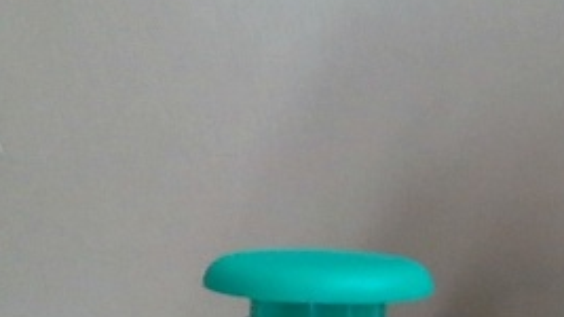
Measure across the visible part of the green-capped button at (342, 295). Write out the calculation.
Actual size ~ 3.2 cm
Edges: (241, 295), (425, 295)
Size in the image = 425 - 241 = 184 px
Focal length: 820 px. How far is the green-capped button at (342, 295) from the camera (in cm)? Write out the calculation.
Depth = focal length * actual size / size in the image = 820 * 3.2 / 184 = 14.3 cm
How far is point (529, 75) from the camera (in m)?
0.347
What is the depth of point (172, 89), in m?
0.349
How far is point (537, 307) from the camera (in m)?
0.374
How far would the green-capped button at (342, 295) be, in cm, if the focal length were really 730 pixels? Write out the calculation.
Depth = focal length * actual size / size in the image = 730 * 3.2 / 184 = 12.7 cm
